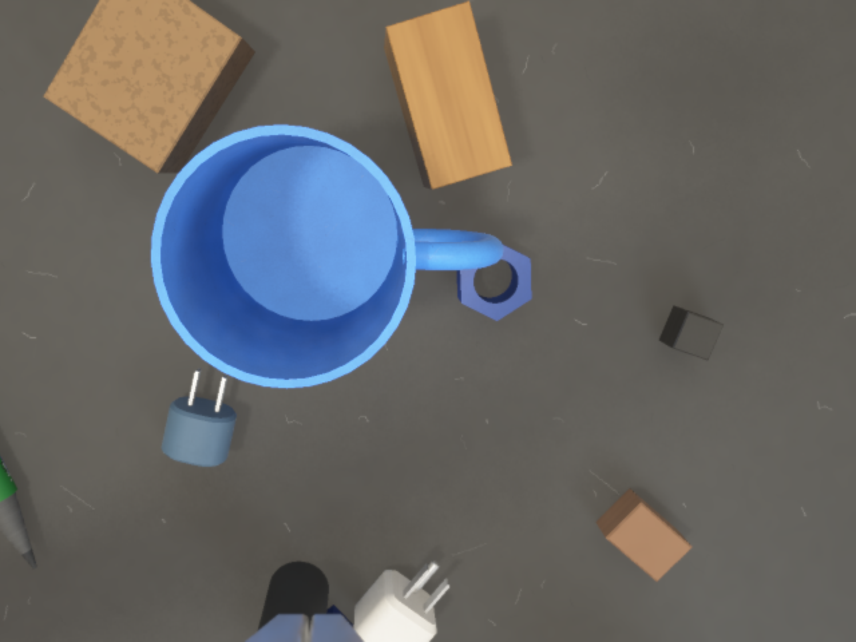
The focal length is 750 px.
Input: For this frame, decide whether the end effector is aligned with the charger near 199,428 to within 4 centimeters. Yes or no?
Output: no
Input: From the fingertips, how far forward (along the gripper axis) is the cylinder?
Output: about 21.8 centimeters
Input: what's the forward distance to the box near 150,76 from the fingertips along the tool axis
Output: about 20.4 centimeters
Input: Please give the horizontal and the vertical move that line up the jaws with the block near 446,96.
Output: right by 3.6 centimeters, up by 10.5 centimeters
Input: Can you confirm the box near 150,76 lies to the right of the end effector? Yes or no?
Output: no
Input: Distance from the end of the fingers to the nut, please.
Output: about 24.3 centimeters
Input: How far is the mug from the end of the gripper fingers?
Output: about 24.5 centimeters
